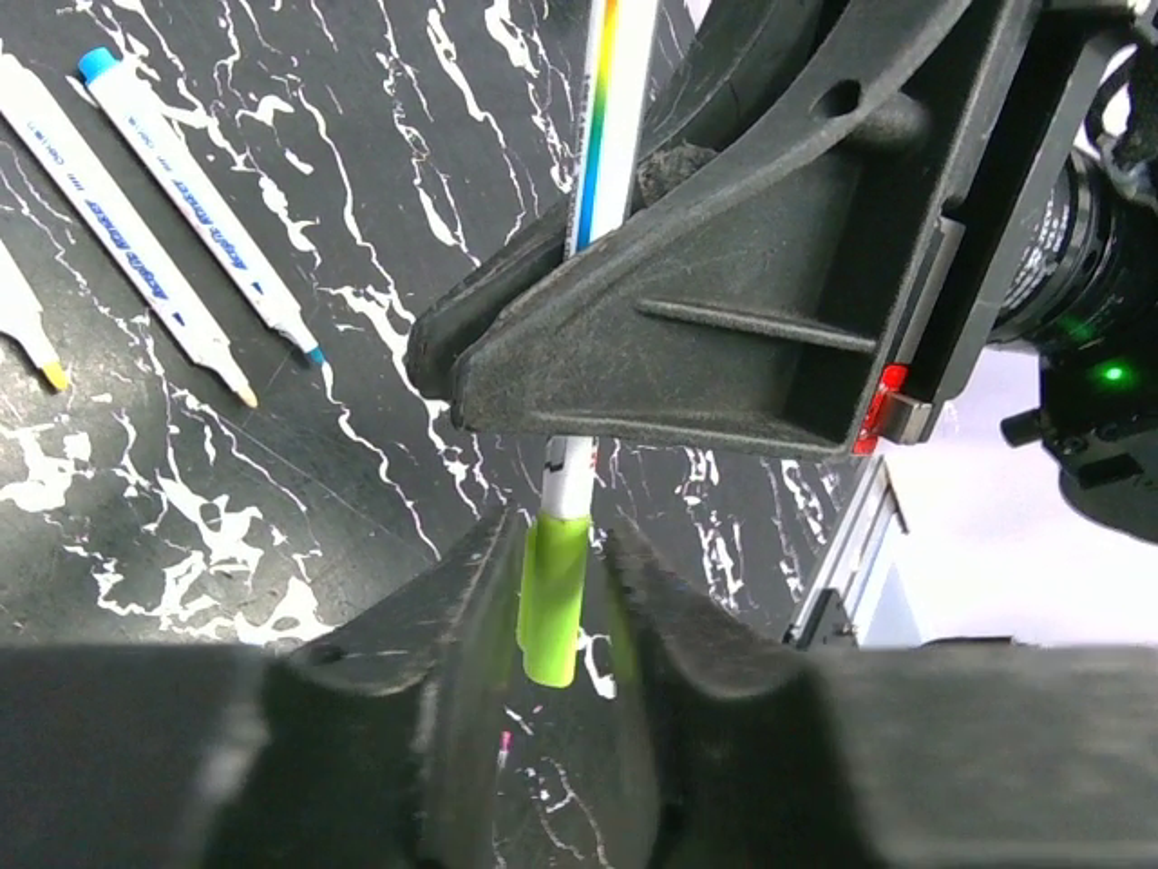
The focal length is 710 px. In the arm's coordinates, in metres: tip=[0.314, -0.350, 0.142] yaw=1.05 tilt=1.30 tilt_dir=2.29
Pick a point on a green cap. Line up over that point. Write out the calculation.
Green cap: pixel (554, 623)
Spot straight below the gripper: (263, 564)
Gap right in the picture ≈ -0.001 m
Gap up in the picture ≈ -0.020 m
Picture right, in the arm's axes = (cos(yaw), sin(yaw)) = (cos(1.05), sin(1.05)) = (0.498, 0.867)
Picture up, in the arm's axes = (-sin(yaw), cos(yaw)) = (-0.867, 0.498)
Move = gap right × picture right + gap up × picture up = -0.001 × (0.498, 0.867) + (-0.020) × (-0.867, 0.498) = (0.017, -0.011) m
Goal = tip + move = (0.314, -0.350) + (0.017, -0.011) = (0.331, -0.361) m
Distance to move = √(0.017² + (-0.011)²) = 0.02025 m
Already lined up (within 0.02 m)? 0.02025 ≥ 0.02, so no
